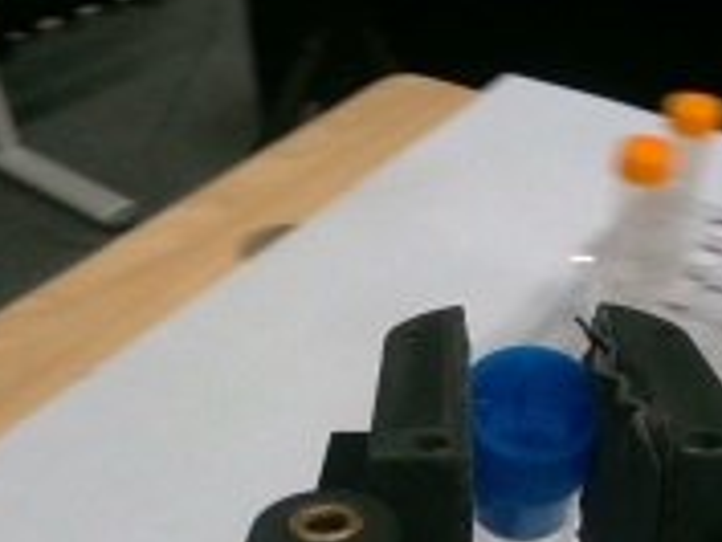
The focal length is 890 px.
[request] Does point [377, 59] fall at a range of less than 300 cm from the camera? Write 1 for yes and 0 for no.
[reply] 1
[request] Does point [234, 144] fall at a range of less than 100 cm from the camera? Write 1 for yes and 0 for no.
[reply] 0
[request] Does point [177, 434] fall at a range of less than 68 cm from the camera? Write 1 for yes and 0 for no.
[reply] 1
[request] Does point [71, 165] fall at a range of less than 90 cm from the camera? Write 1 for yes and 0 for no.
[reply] 0
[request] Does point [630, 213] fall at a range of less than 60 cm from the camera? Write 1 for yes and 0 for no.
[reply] 1
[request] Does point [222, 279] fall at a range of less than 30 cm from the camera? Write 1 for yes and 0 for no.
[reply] 0
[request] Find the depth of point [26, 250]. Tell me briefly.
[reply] About 162 cm from the camera.
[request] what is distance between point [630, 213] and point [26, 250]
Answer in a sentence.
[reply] I'd say 146 cm.
